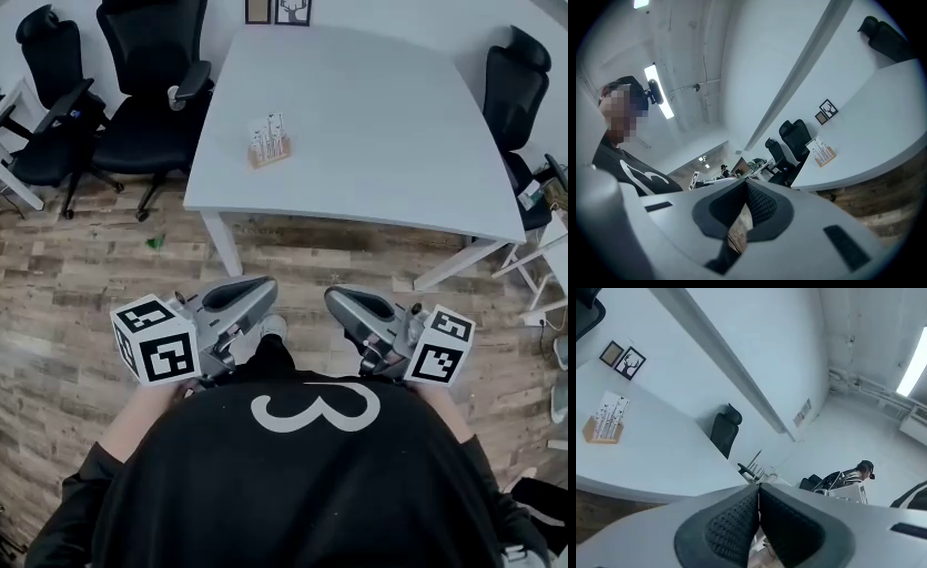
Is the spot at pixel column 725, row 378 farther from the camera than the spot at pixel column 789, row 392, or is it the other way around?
The spot at pixel column 789, row 392.
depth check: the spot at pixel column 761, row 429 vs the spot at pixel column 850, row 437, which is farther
The spot at pixel column 850, row 437.
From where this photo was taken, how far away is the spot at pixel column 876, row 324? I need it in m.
Approx. 1.35 m.
